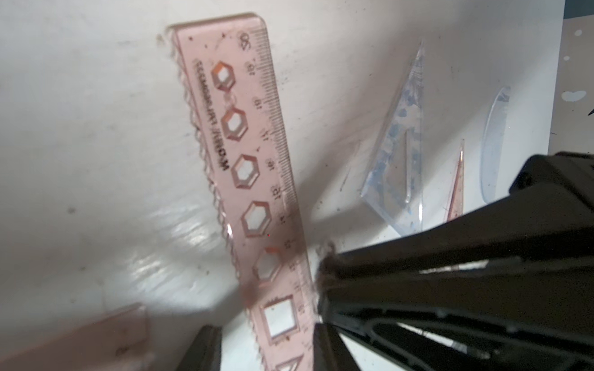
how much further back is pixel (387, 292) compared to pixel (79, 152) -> about 2.8 centimetres
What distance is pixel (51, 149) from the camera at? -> about 5.8 centimetres
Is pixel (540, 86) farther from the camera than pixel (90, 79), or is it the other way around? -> pixel (540, 86)
